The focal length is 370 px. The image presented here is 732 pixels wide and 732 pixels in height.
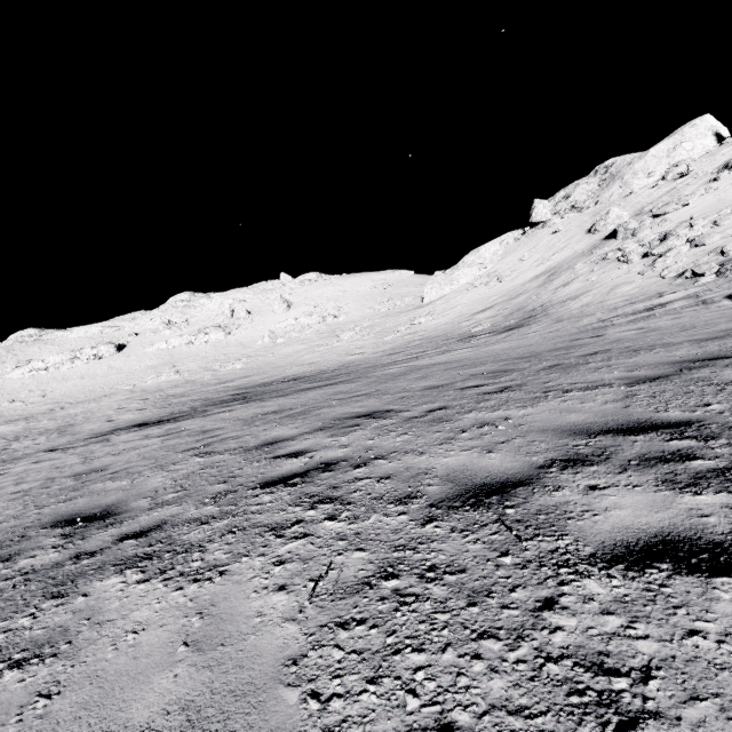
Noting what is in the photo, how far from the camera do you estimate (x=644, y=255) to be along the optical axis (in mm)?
23750

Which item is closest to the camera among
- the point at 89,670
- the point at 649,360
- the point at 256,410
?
the point at 89,670

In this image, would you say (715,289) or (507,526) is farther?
(715,289)

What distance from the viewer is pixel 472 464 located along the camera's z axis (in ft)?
10.8

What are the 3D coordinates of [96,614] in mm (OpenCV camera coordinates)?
(-1604, 1482, 2180)

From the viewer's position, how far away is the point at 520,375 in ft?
25.6

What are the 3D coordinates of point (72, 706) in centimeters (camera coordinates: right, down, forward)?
(-126, 146, 157)

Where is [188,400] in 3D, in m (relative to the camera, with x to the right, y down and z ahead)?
(-12.19, 2.39, 25.09)

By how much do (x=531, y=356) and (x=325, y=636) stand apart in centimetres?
1077

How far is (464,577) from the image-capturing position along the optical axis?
6.16ft

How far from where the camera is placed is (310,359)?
3597 centimetres

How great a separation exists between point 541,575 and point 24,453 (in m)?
22.2

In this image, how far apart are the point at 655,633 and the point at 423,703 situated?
908mm

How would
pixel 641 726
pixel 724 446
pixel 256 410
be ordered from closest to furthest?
pixel 641 726 → pixel 724 446 → pixel 256 410

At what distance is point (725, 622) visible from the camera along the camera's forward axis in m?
1.36

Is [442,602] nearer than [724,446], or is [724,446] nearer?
[442,602]

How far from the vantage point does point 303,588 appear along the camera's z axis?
2.04 meters

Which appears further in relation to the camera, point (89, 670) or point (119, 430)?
point (119, 430)

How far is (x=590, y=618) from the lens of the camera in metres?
1.49

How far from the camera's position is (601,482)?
2549 mm

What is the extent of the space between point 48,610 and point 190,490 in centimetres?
205

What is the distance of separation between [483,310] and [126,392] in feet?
120

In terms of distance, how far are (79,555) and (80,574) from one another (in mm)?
494
